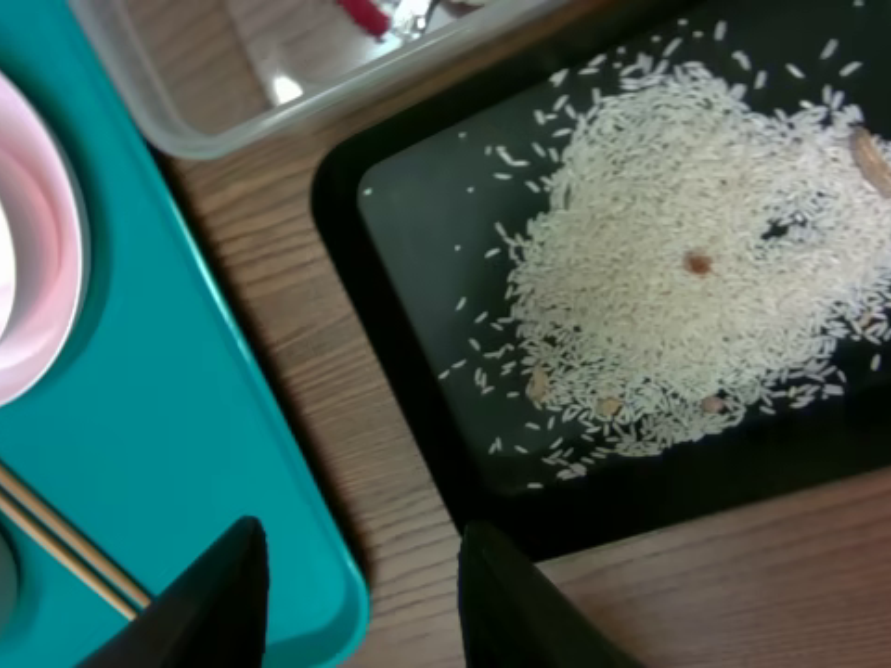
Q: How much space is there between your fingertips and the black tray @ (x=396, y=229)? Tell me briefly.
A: The black tray @ (x=396, y=229) sits 19.1cm from the gripper's fingertips.
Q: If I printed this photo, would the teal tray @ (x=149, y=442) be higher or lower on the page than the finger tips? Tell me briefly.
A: The teal tray @ (x=149, y=442) is higher in the photo.
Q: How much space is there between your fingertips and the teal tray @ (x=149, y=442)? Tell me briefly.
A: The teal tray @ (x=149, y=442) sits 25.1cm from the gripper's fingertips.
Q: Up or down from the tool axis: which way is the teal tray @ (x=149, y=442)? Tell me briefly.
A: Move down.
